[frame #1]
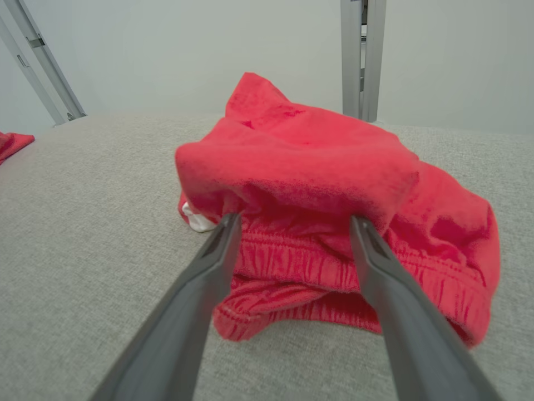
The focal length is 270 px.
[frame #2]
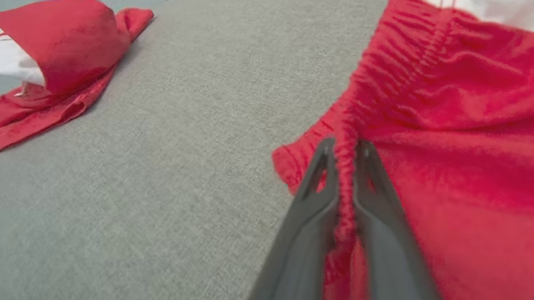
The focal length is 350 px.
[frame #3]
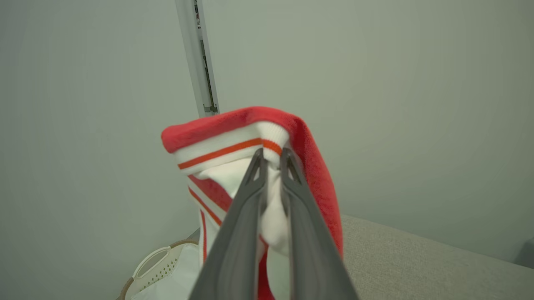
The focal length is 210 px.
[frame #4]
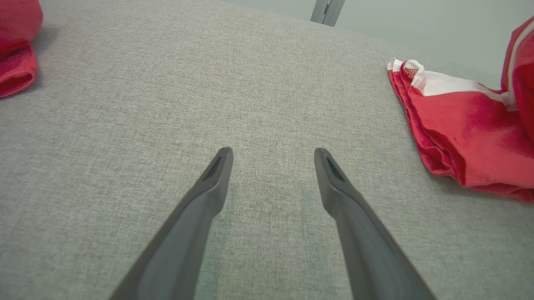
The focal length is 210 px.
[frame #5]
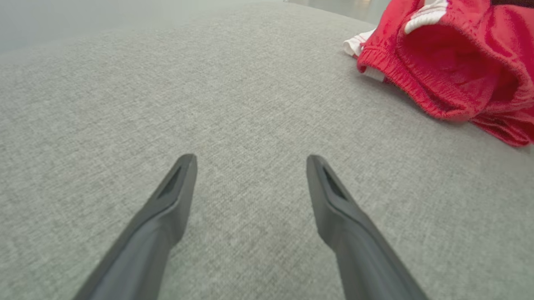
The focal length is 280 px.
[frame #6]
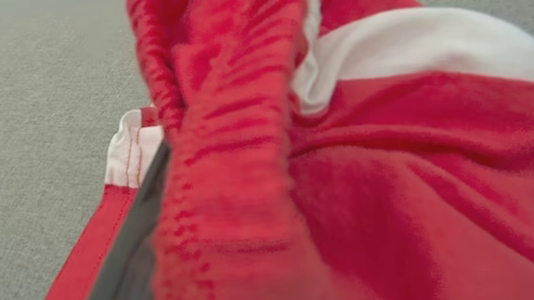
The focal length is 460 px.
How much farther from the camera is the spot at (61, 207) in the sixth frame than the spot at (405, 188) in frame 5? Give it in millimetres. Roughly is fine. 71
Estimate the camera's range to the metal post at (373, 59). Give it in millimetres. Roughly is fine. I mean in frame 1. 513
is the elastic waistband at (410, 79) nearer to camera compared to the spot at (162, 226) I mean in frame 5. No.
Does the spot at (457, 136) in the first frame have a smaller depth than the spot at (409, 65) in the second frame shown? No.
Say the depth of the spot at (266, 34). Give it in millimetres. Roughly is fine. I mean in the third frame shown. 602
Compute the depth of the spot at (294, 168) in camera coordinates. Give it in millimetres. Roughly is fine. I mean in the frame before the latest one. 138
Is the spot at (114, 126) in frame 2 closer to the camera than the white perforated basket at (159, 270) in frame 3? Yes.
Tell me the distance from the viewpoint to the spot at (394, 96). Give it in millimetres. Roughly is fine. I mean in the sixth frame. 118
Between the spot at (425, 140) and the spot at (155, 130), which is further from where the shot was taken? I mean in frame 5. spot at (425, 140)
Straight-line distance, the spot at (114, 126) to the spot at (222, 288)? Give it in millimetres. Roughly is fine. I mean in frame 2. 195
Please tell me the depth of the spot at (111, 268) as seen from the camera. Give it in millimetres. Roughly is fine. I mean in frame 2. 215
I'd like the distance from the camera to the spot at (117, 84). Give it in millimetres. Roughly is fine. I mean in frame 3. 497
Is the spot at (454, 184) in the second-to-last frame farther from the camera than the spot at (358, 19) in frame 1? No.
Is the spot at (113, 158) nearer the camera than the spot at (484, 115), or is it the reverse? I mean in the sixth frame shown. spot at (484, 115)
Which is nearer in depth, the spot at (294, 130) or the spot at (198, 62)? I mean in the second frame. spot at (294, 130)
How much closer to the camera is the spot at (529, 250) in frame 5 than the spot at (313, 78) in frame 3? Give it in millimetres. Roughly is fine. 437
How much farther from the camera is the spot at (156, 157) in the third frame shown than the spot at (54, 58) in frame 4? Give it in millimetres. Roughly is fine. 441
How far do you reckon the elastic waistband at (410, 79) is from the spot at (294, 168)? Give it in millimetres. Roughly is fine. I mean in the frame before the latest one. 136
